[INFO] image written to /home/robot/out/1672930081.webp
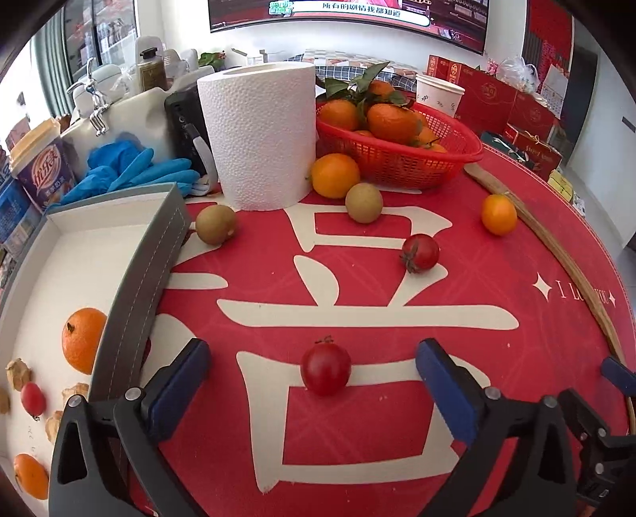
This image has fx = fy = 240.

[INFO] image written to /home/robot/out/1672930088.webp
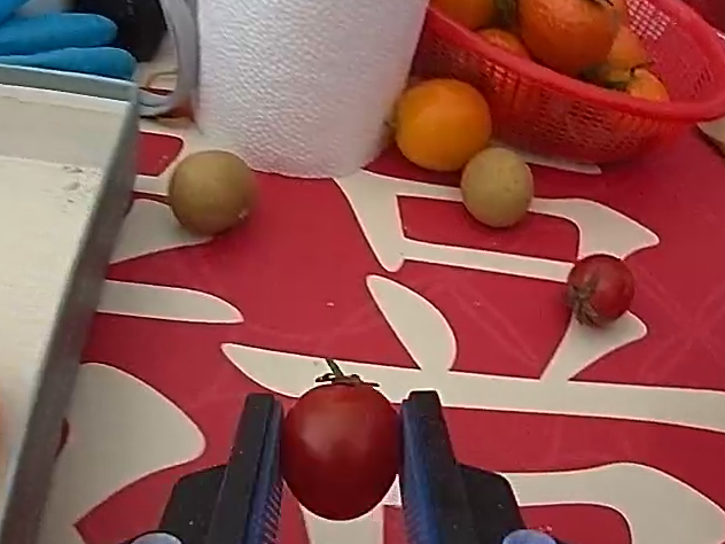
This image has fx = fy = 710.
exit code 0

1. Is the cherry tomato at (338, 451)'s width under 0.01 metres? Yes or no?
no
